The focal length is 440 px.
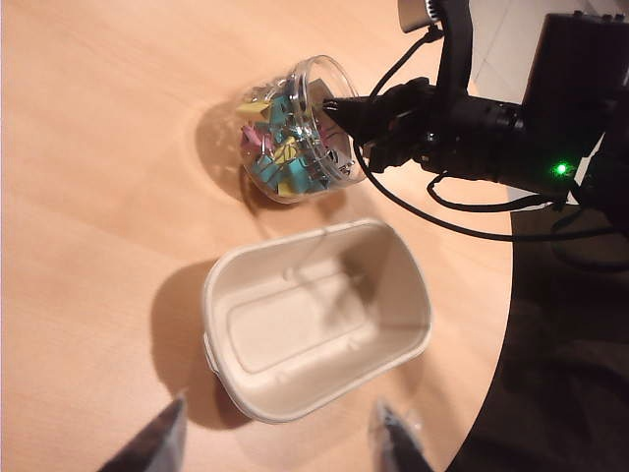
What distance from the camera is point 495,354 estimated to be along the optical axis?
46.2cm

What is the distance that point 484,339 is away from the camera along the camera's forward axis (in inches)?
18.08

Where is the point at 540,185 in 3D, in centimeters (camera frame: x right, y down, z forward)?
(14.4, -3.5, 29.8)

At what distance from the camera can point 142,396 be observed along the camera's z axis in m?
0.280

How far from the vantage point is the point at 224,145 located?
372 mm

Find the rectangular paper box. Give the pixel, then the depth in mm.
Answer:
(296, 329), 348 mm

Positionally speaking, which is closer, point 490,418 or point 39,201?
point 39,201

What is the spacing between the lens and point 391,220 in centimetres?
44.6

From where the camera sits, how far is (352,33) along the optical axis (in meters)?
0.508

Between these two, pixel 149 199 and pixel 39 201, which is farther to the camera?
pixel 149 199

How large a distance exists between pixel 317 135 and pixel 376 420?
23.0 centimetres

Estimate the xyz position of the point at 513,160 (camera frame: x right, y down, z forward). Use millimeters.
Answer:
(128, -51, 301)

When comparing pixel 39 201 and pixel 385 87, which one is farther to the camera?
pixel 385 87

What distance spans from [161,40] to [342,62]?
7.58 inches

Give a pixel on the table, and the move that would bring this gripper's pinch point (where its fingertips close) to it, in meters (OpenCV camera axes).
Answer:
(99, 147), offset (-0.148, -0.101, 0.221)

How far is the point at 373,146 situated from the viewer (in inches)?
12.80

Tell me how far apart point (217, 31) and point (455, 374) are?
15.18 inches

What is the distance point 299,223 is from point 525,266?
50.3 centimetres

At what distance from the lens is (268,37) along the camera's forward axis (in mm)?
438
